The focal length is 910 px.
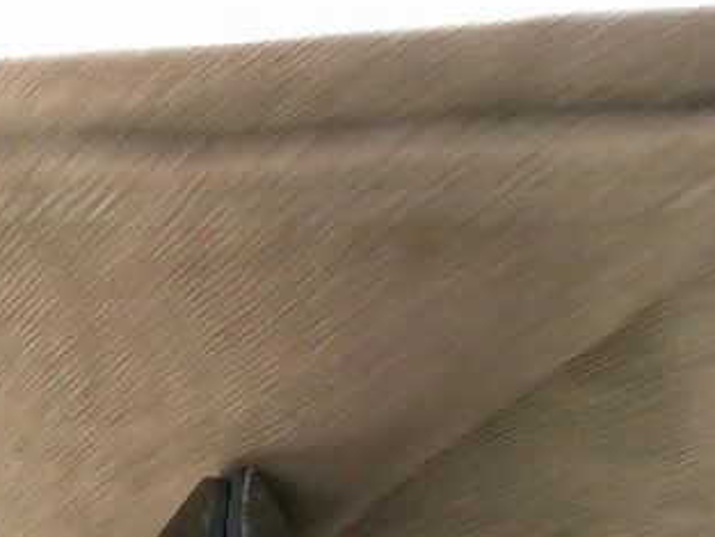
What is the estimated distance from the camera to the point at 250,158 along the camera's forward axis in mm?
127

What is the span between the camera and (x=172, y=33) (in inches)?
5.18

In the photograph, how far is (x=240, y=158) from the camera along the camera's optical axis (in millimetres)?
128

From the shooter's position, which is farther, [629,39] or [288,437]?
[288,437]

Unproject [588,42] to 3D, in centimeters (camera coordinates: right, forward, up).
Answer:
(2.8, 11.7, 2.7)

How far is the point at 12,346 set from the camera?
0.148 metres

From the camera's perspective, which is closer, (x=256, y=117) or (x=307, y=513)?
(x=256, y=117)

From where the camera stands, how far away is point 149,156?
0.428 feet

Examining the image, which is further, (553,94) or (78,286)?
(78,286)

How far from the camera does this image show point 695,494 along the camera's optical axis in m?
0.136

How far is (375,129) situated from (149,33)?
37mm

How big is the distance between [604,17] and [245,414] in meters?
0.076

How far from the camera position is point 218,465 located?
5.80 inches

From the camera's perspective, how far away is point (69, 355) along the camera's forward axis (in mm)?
147

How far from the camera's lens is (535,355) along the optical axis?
13.2 centimetres

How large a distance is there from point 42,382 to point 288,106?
65 mm

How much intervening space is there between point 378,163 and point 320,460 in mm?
49

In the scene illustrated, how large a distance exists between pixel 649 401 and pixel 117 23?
0.094 meters

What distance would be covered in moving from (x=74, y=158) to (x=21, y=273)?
0.023 metres

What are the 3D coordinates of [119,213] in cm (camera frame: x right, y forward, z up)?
(-3.6, 13.4, 0.8)

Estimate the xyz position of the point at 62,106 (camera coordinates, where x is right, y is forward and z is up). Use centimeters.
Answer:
(-4.3, 13.2, 2.4)
